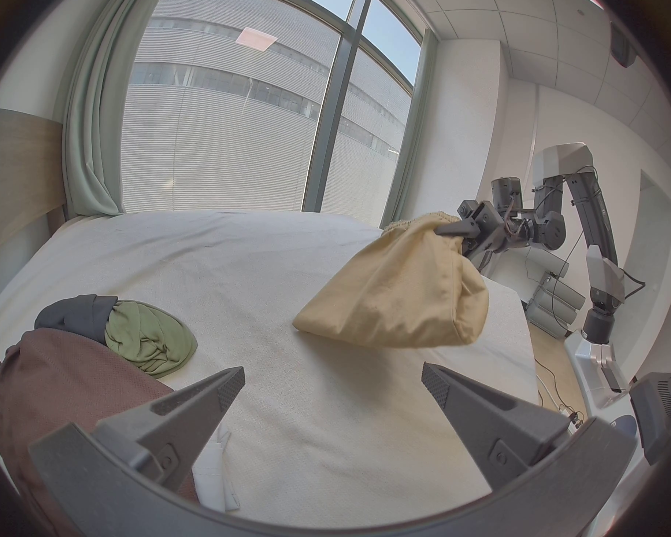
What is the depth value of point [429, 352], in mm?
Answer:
315 mm.
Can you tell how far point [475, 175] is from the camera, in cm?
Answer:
151.5 cm.
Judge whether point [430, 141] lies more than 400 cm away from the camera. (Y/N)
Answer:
N.
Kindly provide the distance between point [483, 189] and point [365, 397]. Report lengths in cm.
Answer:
234.4 cm.
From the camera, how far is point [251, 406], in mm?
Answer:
170 mm.
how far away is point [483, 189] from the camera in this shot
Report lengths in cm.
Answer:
164.9 cm.
